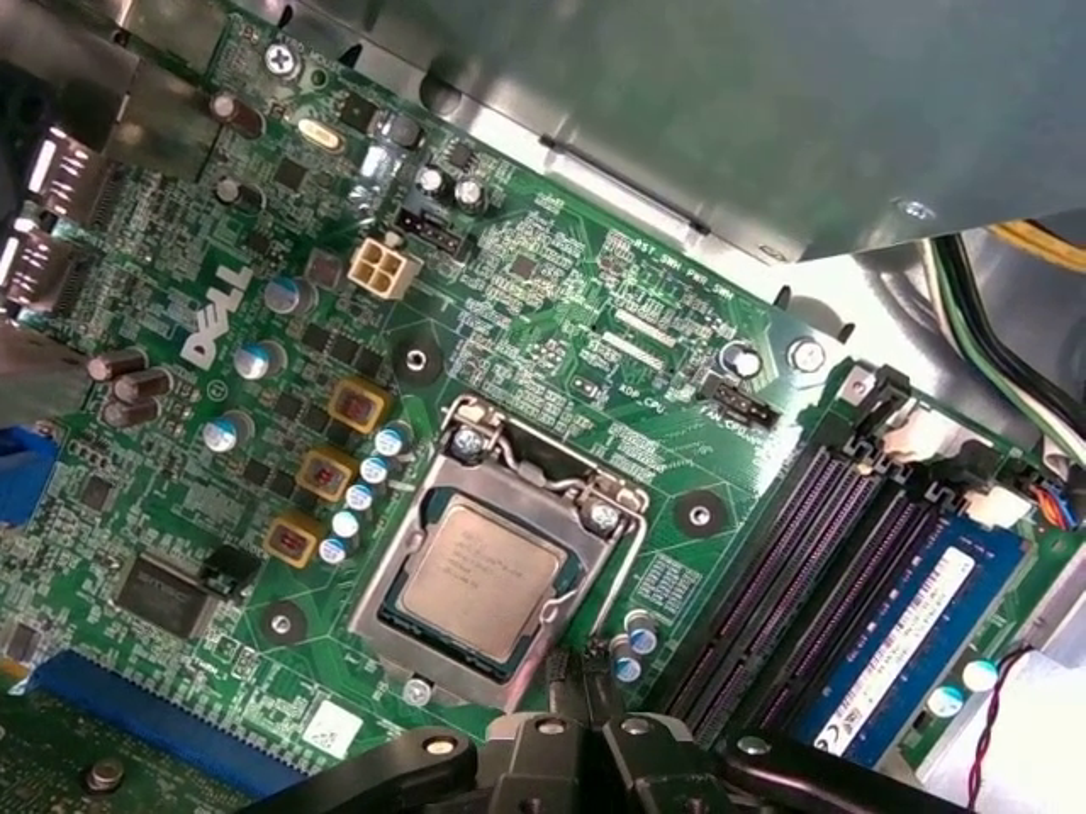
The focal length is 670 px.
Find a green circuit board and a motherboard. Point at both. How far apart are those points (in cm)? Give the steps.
Green circuit board: pixel (564, 317), depth ≈ 15.3 cm
Motherboard: pixel (419, 428), depth ≈ 15.6 cm
Gap in the image plane ≈ 4.2 cm
Depth gap = 15.6 - 15.3 = 0.3 cm
Distance = √(gap in the image plane² + depth gap²) = √(4.2² + 0.3²) = 4.2 cm
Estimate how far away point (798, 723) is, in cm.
15.5
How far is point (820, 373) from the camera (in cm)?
15.1
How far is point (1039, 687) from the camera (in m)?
0.17
